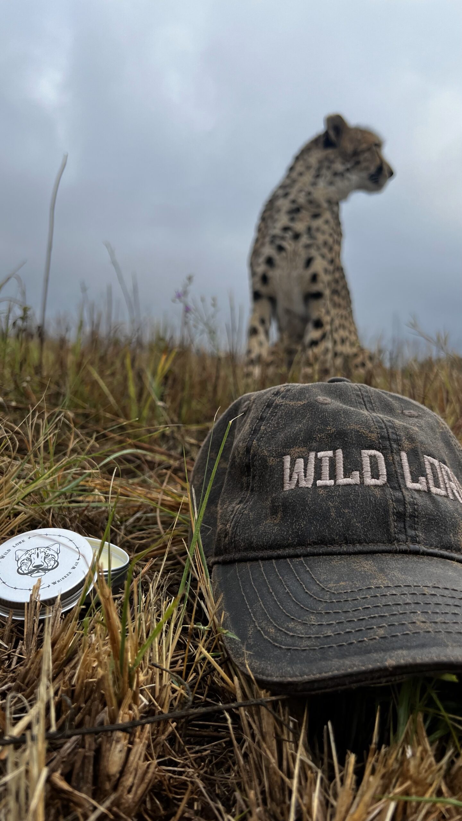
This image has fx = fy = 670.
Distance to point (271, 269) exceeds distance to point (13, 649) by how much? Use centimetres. 112.7 cm
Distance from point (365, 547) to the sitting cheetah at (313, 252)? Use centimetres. 131.2 cm
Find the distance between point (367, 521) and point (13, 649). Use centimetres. 42.4 cm
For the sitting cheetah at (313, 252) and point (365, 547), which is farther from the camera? the sitting cheetah at (313, 252)
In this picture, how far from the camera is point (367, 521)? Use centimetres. 75.2 cm
